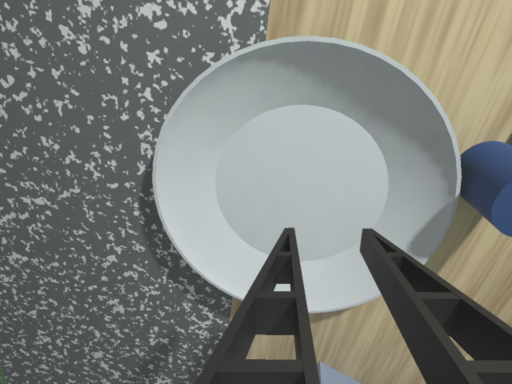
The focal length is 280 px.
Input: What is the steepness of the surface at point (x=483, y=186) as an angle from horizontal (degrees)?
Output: 90 deg
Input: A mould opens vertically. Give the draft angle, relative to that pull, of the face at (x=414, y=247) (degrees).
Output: 58 deg
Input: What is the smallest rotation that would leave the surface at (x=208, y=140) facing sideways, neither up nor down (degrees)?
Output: 65 deg
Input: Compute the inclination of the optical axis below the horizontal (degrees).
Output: 63 deg
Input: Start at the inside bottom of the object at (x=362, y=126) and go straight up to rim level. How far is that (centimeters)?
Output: 2.0 cm
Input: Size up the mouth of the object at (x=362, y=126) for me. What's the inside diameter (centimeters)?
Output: 19.4 cm
